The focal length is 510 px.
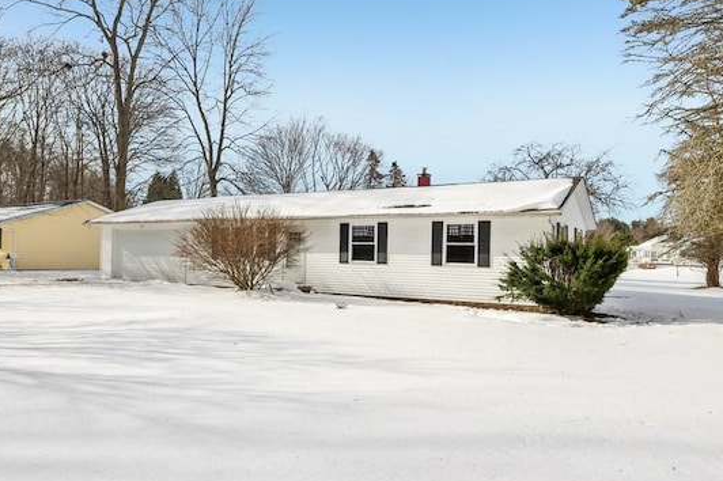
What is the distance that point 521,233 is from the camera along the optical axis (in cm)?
1349

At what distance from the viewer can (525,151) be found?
3691 cm

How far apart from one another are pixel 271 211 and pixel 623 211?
2693cm

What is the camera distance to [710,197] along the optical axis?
10.5 meters

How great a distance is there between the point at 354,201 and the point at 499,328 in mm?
8552

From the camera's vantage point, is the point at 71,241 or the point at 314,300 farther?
the point at 71,241

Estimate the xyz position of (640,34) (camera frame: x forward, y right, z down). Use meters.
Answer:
(12.14, 6.49, -4.79)

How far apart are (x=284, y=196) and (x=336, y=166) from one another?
2341cm

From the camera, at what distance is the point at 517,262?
1324cm

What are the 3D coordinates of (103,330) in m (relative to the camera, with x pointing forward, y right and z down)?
(7.90, -4.10, 1.44)

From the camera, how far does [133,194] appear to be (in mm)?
32747

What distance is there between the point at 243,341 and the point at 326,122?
122 ft

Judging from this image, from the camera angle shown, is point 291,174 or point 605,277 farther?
point 291,174

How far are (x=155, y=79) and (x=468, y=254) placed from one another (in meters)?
21.9

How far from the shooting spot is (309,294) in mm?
15670

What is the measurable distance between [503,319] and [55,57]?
27671mm

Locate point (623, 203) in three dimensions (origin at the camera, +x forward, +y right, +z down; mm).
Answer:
(34252, 17255, -2455)

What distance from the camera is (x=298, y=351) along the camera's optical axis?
6881 mm

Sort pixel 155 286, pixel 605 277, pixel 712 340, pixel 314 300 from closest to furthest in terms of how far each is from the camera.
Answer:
pixel 712 340 < pixel 605 277 < pixel 314 300 < pixel 155 286

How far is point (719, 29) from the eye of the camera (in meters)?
11.0

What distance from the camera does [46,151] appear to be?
114ft

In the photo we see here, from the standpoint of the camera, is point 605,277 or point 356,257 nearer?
point 605,277

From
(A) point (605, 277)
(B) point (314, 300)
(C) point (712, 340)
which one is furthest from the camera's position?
(B) point (314, 300)
